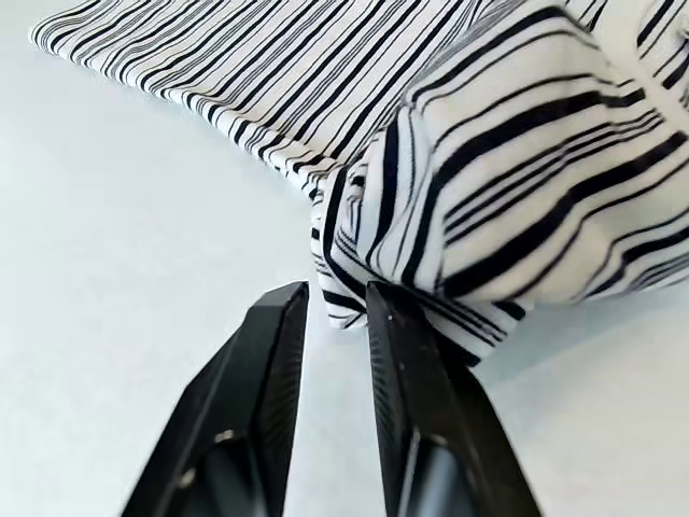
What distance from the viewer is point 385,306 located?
73 millimetres

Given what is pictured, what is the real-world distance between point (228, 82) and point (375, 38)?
87mm

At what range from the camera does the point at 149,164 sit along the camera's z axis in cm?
18.2

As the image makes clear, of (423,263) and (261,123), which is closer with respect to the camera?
(423,263)

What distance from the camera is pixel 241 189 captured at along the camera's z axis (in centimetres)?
16.7

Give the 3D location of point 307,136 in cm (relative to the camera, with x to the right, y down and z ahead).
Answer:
(-2.0, -7.2, 16.7)

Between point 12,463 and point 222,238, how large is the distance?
0.397 ft

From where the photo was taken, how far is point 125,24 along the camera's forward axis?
0.23 metres

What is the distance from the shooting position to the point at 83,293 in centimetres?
15.3

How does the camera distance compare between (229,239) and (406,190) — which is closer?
(406,190)

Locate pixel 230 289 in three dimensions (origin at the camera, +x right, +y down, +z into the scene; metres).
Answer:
(-0.052, 0.005, 0.145)

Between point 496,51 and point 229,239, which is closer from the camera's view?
point 496,51

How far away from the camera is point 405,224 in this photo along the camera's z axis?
0.241 ft

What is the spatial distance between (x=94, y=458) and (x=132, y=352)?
1.59 inches

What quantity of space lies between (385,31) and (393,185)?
162 mm

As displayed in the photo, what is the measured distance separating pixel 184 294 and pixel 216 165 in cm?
7.4

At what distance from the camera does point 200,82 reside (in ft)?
0.65

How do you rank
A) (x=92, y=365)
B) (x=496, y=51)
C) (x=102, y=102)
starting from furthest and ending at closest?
(x=102, y=102) → (x=92, y=365) → (x=496, y=51)

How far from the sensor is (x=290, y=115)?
0.568 ft

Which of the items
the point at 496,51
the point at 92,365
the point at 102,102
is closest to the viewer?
the point at 496,51

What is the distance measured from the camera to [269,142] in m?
0.17

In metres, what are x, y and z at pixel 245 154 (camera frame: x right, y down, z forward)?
(-0.054, -0.066, 0.175)

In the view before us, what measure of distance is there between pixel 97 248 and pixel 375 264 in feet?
0.51
